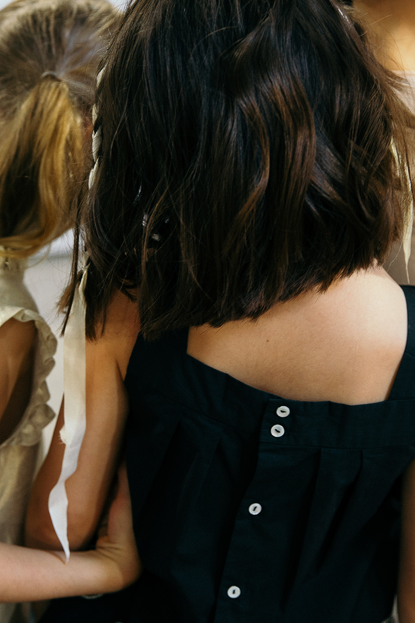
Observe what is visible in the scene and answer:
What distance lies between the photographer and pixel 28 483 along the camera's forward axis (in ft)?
2.97

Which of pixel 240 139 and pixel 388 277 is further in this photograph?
pixel 388 277

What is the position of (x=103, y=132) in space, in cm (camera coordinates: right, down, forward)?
(-8, -13, 62)

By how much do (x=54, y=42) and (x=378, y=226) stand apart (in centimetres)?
41

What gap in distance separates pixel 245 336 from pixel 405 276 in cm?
24

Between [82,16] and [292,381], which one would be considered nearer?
[292,381]

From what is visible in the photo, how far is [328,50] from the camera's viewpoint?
1.93ft

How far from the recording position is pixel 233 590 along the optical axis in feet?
2.38

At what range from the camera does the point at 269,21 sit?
1.84 feet

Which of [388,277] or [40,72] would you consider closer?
[388,277]

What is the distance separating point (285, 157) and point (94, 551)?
1.36 ft

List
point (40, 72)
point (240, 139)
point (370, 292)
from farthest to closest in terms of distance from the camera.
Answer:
point (40, 72)
point (370, 292)
point (240, 139)

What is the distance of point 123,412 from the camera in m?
0.75

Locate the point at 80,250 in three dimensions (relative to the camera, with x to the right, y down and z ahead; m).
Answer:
(-0.10, -0.05, 0.70)

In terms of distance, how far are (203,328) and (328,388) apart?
0.11 meters

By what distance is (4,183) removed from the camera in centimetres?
83

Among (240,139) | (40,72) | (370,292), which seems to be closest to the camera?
(240,139)

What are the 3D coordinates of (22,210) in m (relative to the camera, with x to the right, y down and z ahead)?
(-0.18, -0.10, 0.84)

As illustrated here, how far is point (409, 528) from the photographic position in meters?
0.76

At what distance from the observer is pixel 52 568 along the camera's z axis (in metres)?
0.76

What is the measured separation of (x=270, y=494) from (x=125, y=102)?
13.0 inches

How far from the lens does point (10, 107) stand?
33.4 inches

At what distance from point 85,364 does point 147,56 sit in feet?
0.85
